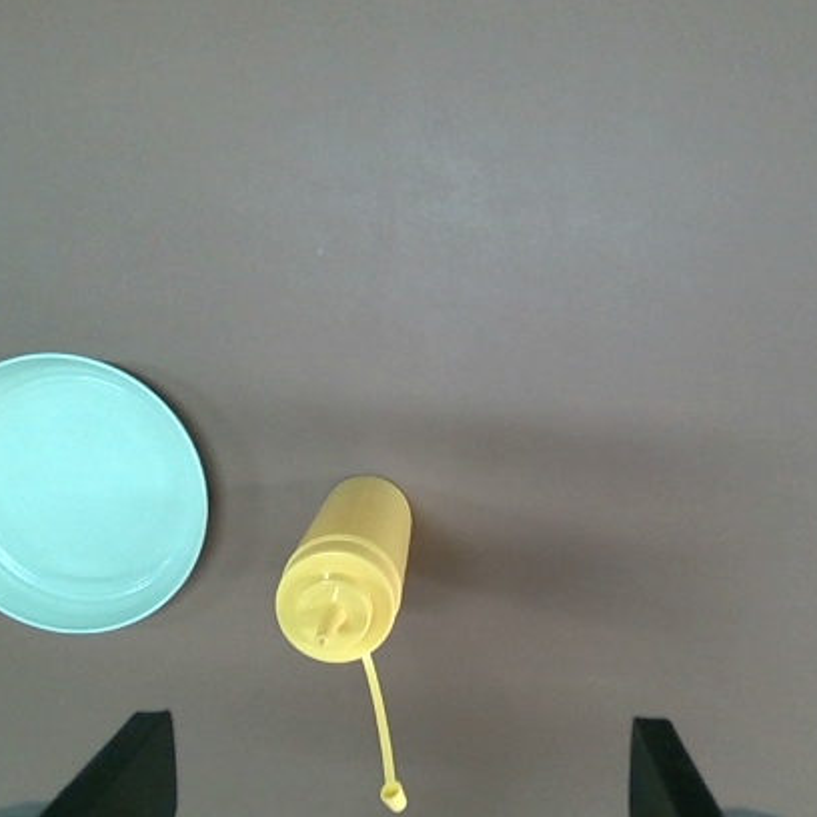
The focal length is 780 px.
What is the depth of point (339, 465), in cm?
54.6
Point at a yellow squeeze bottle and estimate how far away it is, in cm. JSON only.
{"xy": [339, 597], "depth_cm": 38.8}
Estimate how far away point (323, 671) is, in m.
0.578
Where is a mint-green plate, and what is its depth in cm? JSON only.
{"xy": [63, 473], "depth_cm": 54.7}
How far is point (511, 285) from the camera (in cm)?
52.0
